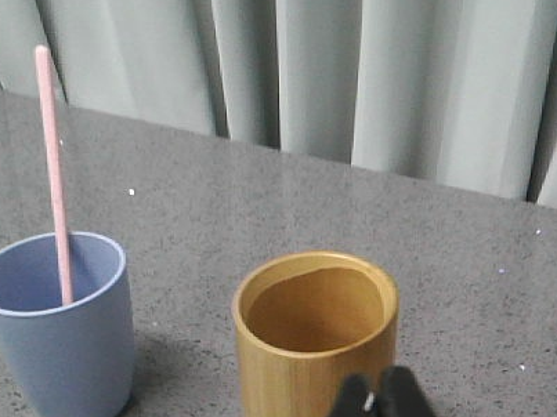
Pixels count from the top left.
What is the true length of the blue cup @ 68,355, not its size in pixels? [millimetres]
I'd say 119 millimetres.
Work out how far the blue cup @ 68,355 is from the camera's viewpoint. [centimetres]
The blue cup @ 68,355 sits about 36.9 centimetres away.
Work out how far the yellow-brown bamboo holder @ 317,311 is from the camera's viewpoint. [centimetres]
It's about 37.7 centimetres away.
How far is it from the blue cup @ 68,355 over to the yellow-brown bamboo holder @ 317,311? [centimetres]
approx 13.5 centimetres
